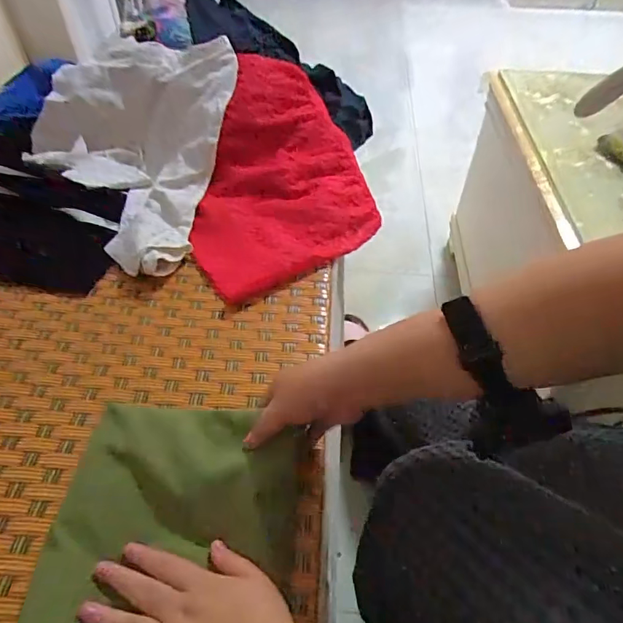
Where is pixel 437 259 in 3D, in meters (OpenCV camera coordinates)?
(0.358, -0.148, 1.306)

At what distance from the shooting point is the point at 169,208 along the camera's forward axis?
2.264 ft

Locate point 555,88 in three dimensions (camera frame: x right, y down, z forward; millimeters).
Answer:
(483, -441, 908)

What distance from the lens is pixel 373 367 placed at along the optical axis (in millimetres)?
355

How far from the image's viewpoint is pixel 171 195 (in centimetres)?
71.0

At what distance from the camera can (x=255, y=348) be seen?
0.544m

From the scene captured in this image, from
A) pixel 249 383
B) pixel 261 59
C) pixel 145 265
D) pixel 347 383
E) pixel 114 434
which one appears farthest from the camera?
pixel 261 59

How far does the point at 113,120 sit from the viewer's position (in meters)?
0.763

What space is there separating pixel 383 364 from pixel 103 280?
43.4cm

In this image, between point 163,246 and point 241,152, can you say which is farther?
point 241,152

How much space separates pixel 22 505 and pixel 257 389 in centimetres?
24.0

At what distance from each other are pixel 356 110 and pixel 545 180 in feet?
1.464

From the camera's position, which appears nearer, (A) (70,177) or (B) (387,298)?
(A) (70,177)

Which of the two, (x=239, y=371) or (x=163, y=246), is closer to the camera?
(x=239, y=371)

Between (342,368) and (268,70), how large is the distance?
0.645 m

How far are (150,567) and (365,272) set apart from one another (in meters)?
1.007

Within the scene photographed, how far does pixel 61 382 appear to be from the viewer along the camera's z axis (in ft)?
1.676

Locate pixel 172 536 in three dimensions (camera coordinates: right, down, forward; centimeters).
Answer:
(-11.5, 18.6, 38.1)

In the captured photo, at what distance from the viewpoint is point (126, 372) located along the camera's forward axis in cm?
51.7

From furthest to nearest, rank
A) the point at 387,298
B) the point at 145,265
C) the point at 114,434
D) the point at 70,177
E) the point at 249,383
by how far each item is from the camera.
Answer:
the point at 387,298 > the point at 70,177 > the point at 145,265 > the point at 249,383 > the point at 114,434

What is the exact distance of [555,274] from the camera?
32.8 cm

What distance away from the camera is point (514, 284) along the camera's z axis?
0.338 meters

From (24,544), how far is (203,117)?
62.5 cm
